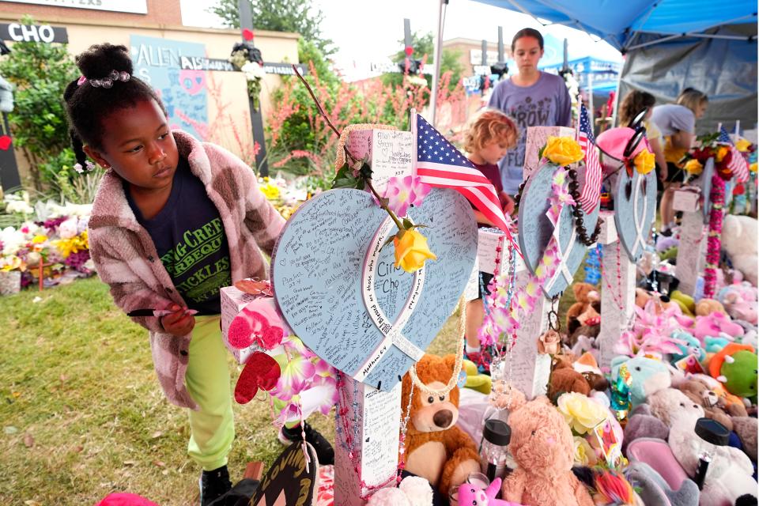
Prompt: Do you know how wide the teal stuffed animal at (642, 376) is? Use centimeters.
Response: 16.3

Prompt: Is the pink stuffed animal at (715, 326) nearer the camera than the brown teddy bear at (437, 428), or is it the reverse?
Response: brown teddy bear

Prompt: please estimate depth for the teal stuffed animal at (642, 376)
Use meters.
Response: 1.409

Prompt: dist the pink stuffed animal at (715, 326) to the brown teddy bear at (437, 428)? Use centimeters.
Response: 139.3

